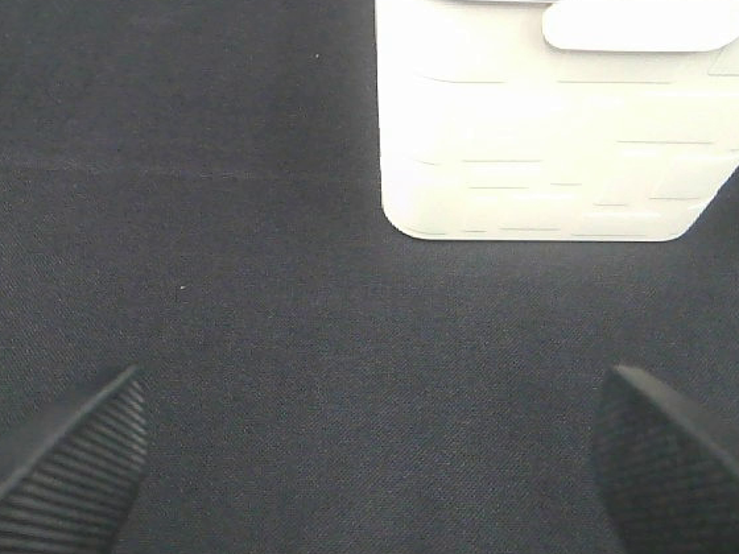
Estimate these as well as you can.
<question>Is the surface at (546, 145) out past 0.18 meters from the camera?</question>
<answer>yes</answer>
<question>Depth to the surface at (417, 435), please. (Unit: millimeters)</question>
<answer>approx. 368 millimeters</answer>
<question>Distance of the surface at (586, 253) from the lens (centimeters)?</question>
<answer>approx. 44.7 centimeters</answer>
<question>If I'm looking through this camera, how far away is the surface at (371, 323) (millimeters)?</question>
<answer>approx. 409 millimeters</answer>
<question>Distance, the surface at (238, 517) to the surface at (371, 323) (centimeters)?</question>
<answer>approx. 13.3 centimeters</answer>
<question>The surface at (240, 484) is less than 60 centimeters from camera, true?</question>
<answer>yes</answer>
